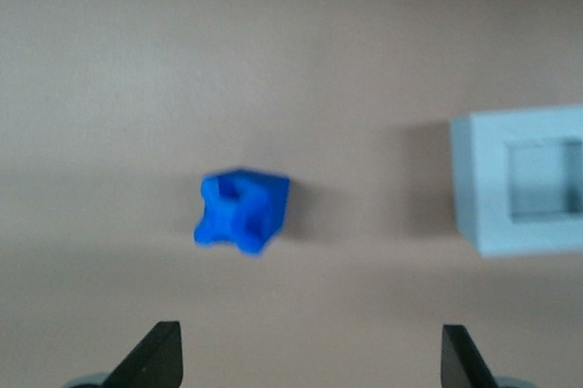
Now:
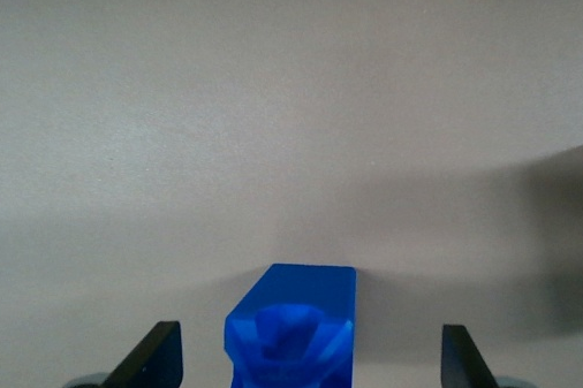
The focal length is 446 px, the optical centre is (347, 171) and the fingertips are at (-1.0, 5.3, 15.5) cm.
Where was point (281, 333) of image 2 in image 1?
[232, 191]
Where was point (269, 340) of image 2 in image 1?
[225, 193]
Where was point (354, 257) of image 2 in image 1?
[289, 169]
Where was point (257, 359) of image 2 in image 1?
[217, 198]
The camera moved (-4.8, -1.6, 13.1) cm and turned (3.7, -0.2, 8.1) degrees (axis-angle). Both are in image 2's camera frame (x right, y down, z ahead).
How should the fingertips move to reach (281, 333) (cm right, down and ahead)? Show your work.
Match in image 1: (232, 191)
Lens distortion: small
Without the rotation = (232, 191) rotated by (-3.7, 0.2, -8.1) degrees = (239, 236)
Parallax in y = 236 - 333 = -97 px
Pixels from centre = 236 - 171 = 65 px
Depth = (focal length × move down - pixels from centre × move ahead) / parallax = (446 × (-1.6) - 65 × 13.1) / (-97) = (-713.6 - 851.5) / (-97) = -1565.1 / (-97) = 16.1 cm
Right of the camera = (x - centre x) × depth / focal length = (281 - 347) × 16.1 / 446 = -2.4 cm
Down from the camera = (y - centre y) × depth / focal length = (333 - 171) × 16.1 / 446 = 5.8 cm
From the fingertips = (right, down, depth) - fingertips = (-2.4, 5.8, 16.1) - (-1.0, 5.3, 15.5) = (-1.4, 0.5, 0.6) cm
If I closed now, would that point be between the fingertips? maybe
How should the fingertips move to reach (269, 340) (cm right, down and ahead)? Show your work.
Match in image 1: (225, 193)
Lens distortion: small
Without the rotation = (225, 193) rotated by (-3.7, 0.2, -8.1) degrees = (232, 239)
Parallax in y = 239 - 340 = -101 px
Pixels from centre = 239 - 171 = 68 px
Depth = (focal length × move down - pixels from centre × move ahead) / parallax = (446 × (-1.6) - 68 × 13.1) / (-101) = (-713.6 - 890.8) / (-101) = -1604.4 / (-101) = 15.9 cm
Right of the camera = (x - centre x) × depth / focal length = (269 - 347) × 15.9 / 446 = -2.8 cm
Down from the camera = (y - centre y) × depth / focal length = (340 - 171) × 15.9 / 446 = 6.0 cm
From the fingertips = (right, down, depth) - fingertips = (-2.8, 6.0, 15.9) - (-1.0, 5.3, 15.5) = (-1.8, 0.7, 0.4) cm
If I closed now, would that point be between the fingertips? yes
